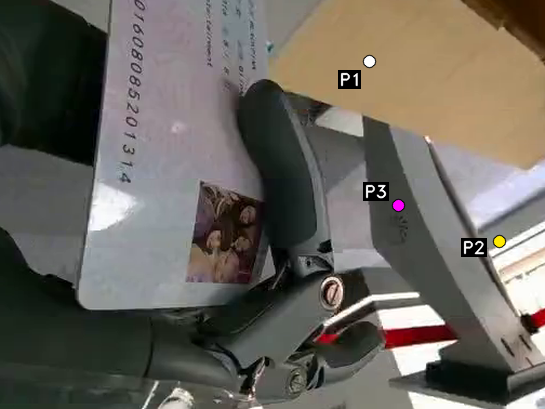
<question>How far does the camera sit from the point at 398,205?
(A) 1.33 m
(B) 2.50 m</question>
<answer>A</answer>
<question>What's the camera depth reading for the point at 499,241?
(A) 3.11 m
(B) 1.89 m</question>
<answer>A</answer>
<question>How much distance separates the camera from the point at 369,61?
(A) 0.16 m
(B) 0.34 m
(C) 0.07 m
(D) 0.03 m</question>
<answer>B</answer>
